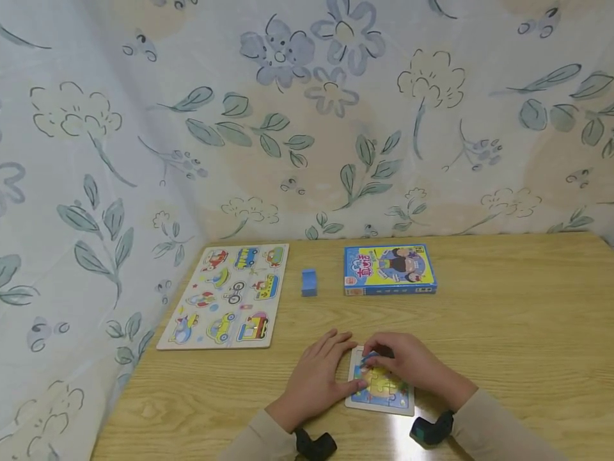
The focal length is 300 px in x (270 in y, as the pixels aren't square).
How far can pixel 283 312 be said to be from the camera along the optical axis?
63.0 cm

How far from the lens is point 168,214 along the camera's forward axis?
27.46 inches

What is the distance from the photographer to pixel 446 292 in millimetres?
597

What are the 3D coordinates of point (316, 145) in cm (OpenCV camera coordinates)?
(1.9, -18.7, 59.6)

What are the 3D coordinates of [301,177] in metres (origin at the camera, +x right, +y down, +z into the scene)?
(-0.012, -0.128, 0.656)

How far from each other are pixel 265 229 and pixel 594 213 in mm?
798

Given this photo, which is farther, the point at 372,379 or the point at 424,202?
the point at 424,202

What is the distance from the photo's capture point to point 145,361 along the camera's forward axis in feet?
1.979

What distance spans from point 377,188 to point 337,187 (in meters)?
0.088

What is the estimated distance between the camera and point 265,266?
2.423 feet

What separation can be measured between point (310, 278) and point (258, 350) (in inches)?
7.49

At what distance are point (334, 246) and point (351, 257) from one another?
0.103 metres

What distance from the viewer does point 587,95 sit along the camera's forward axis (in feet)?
1.522

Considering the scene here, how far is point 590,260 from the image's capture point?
0.619m

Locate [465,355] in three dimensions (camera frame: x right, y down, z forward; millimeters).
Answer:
(281, 245, 506)

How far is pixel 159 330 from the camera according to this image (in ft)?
2.119

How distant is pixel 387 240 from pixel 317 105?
0.400m

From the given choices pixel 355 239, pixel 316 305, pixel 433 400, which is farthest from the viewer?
pixel 355 239

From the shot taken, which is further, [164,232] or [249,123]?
[164,232]

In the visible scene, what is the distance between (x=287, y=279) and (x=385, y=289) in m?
0.223

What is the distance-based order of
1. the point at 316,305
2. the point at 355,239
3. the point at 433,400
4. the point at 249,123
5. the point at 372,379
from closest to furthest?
the point at 433,400 → the point at 372,379 → the point at 249,123 → the point at 316,305 → the point at 355,239

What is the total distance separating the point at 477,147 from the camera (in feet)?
1.817

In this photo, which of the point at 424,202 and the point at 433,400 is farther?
the point at 424,202
